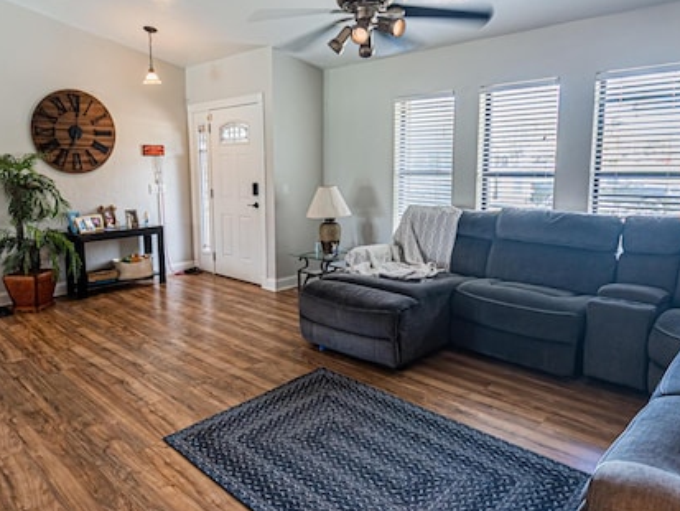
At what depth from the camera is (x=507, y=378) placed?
11.4 feet

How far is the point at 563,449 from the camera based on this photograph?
265 centimetres

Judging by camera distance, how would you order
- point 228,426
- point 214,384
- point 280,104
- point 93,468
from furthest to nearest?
1. point 280,104
2. point 214,384
3. point 228,426
4. point 93,468

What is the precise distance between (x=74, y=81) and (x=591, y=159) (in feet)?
16.7

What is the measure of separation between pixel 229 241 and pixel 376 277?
257 cm

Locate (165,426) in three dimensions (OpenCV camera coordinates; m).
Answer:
(-0.98, 0.94, 2.67)

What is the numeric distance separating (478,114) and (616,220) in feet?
4.93

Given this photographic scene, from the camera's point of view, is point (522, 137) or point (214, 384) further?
point (522, 137)

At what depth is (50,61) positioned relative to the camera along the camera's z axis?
4.74 metres

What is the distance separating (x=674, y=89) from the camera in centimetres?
374

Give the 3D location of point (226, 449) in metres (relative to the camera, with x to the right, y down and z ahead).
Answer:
(-0.58, 0.97, 2.48)

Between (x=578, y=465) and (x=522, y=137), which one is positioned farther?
(x=522, y=137)

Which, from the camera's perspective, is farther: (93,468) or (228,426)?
(228,426)

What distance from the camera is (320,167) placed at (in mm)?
5812

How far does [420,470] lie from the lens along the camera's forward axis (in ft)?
7.90

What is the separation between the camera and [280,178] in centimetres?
529

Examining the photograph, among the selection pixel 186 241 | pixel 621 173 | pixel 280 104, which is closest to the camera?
pixel 621 173

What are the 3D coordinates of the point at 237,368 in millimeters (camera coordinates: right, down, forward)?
(-732, 787, 3426)

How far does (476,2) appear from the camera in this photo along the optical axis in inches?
144

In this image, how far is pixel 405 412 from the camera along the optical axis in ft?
9.59

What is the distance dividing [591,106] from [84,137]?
16.1 ft

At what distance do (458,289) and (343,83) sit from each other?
2.90 metres

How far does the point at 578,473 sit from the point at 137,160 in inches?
205
